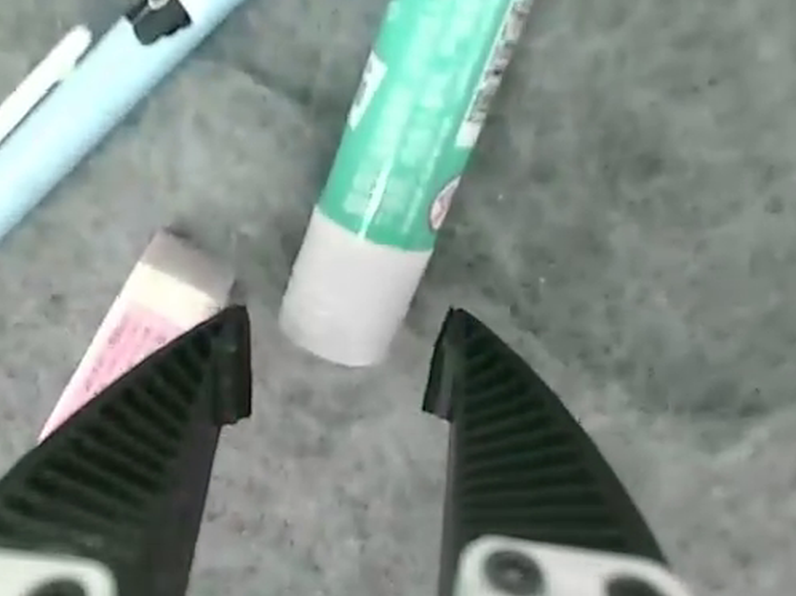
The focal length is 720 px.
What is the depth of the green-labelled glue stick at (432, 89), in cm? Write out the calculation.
Actual size ≈ 2.1 cm
Opposite edges: (366, 62), (487, 112)
Size in the image = √((487 − 366)² + (112 − 62)²) = 131 px
Distance from the camera = focal length × actual size / size in the image = 720 × 2.1 / 131 = 11.5 cm
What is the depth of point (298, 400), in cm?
14.3
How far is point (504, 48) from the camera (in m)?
0.109
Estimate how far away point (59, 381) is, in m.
0.141
